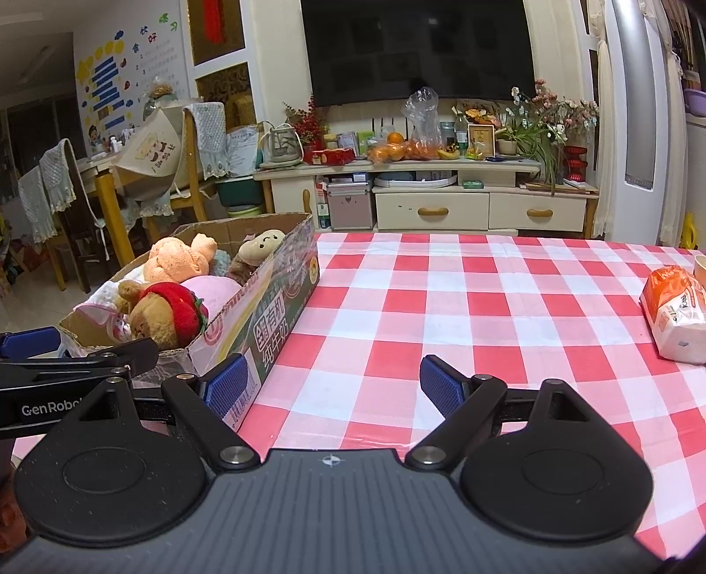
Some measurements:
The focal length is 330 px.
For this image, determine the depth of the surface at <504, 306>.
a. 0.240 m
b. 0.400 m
b
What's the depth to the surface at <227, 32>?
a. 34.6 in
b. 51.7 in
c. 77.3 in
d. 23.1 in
b
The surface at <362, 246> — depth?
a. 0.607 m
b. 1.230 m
a
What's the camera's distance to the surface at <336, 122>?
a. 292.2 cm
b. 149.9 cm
b
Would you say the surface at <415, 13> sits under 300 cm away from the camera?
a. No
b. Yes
b
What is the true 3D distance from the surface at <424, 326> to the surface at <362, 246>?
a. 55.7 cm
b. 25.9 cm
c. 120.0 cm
b
